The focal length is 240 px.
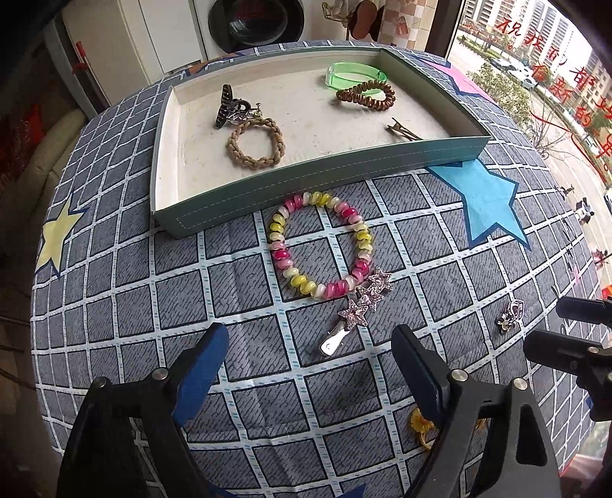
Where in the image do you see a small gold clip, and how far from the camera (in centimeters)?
[402, 132], 18.0 centimeters

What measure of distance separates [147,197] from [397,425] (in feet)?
0.828

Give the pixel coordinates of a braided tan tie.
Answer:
(256, 144)

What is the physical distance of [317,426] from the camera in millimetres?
110

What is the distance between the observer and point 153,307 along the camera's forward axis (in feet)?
0.439

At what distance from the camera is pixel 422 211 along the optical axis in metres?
0.159

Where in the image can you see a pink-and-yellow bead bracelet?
(321,245)

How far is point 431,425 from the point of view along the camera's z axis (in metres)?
0.104

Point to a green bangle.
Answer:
(356, 73)

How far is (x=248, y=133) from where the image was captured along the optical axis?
0.601 feet

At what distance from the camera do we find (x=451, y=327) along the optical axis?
0.422 feet

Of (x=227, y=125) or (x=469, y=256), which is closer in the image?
(x=469, y=256)

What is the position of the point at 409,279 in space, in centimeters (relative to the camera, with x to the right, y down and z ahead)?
(6.4, 1.1, 14.1)

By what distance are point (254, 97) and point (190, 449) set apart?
31.5 cm

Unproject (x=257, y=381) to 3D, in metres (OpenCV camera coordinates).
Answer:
(-0.029, 0.067, 0.119)

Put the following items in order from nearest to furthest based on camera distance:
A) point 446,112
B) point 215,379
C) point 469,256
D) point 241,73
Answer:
1. point 215,379
2. point 469,256
3. point 446,112
4. point 241,73

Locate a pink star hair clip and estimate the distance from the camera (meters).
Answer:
[363,303], 0.135 meters

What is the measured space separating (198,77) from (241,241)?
227 millimetres

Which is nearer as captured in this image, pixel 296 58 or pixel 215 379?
pixel 215 379

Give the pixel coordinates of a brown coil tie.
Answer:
(365, 94)

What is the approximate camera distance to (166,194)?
0.144 meters

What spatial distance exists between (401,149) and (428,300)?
0.340ft

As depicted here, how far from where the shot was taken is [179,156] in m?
0.179
